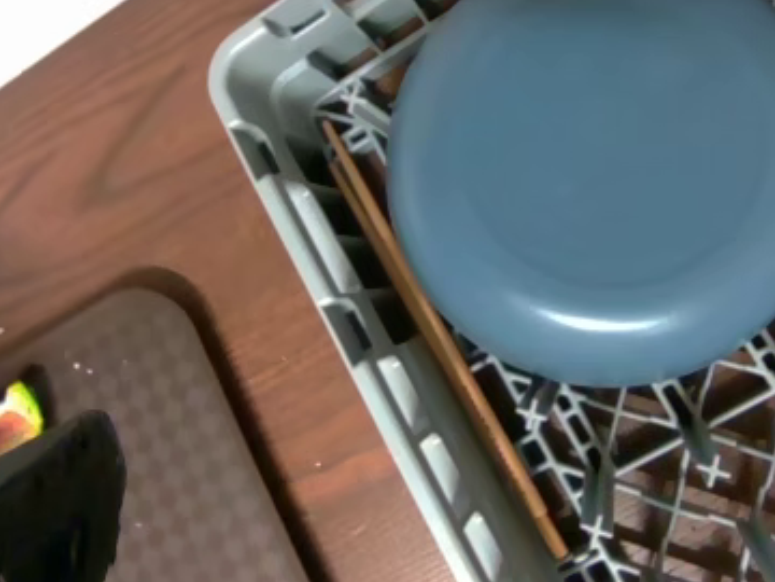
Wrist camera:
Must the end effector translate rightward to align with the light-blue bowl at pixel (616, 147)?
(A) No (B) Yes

(B) Yes

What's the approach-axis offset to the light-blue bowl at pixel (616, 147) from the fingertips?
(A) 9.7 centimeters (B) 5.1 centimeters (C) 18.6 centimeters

(C) 18.6 centimeters

